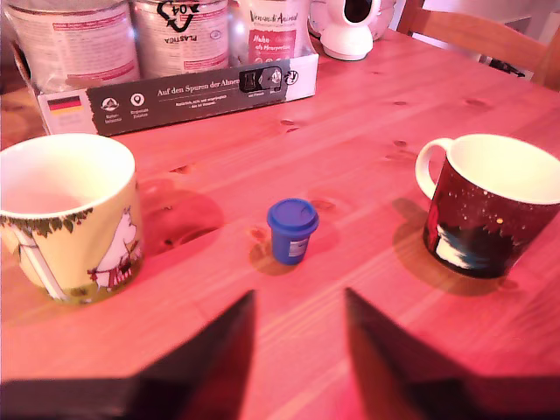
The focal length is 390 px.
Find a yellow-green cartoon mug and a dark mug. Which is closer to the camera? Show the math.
Yellow-green cartoon mug: pixel (66, 213), depth: about 20.0 cm
Dark mug: pixel (492, 206), depth: about 24.8 cm
Comparison: 20.0 < 24.8
Closer to the camera: yellow-green cartoon mug
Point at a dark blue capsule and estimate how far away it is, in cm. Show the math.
Location: (292, 228)
Opposite edges: (290, 199), (299, 262)
Apparent size = sqrt((299 - 290)^2 + (262 - 199)^2) = 64 px
True size: about 4.7 cm
Depth = focal length * true size / apparent size = 390 * 4.7 / 64 = 28.6 cm
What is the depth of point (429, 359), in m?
0.08
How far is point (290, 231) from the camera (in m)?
0.26
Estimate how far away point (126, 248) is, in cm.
24.4
